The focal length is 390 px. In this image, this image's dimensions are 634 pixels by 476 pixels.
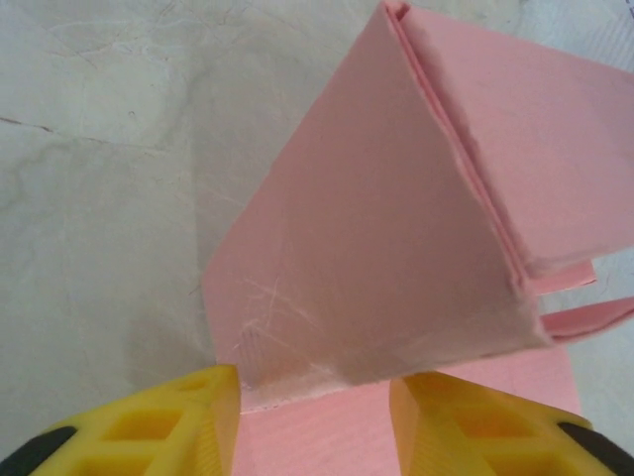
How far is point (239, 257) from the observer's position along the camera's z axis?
0.101 m

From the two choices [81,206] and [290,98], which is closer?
[81,206]

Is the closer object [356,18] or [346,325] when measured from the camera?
[346,325]

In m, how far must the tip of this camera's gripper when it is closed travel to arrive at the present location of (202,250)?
0.061

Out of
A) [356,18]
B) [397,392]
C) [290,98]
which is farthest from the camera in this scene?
[356,18]

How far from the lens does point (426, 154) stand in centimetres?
5.4

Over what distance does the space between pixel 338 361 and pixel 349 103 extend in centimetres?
4.5

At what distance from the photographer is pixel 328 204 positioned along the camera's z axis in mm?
68

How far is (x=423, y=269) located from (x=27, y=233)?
4.21 inches

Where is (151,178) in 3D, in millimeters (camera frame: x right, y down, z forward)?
(-52, -20, 126)

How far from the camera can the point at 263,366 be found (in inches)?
3.62

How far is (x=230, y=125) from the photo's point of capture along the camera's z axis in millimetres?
145

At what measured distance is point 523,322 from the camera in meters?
0.046

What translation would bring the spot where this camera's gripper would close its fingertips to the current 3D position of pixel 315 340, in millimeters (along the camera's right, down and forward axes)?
(0, -16, -19)

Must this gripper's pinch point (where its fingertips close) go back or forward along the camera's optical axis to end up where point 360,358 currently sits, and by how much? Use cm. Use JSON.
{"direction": "back", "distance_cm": 2.7}

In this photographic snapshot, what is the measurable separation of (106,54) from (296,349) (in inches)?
4.54

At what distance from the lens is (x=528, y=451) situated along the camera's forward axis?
0.057 m

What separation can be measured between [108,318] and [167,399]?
0.051 m

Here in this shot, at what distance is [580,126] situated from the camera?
0.067m

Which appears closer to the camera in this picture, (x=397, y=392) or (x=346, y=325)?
(x=346, y=325)

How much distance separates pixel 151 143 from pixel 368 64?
91mm

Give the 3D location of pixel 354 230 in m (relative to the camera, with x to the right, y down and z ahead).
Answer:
(0.007, -0.001, 0.063)

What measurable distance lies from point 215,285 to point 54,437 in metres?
0.059

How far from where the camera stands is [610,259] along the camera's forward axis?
0.930ft

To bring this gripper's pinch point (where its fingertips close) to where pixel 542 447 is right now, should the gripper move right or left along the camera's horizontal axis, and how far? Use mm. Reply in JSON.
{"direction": "right", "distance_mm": 34}

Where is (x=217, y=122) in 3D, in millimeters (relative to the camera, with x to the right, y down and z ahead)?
(-34, -43, 142)

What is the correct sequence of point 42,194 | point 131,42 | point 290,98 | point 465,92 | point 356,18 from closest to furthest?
point 465,92 < point 42,194 < point 131,42 < point 290,98 < point 356,18
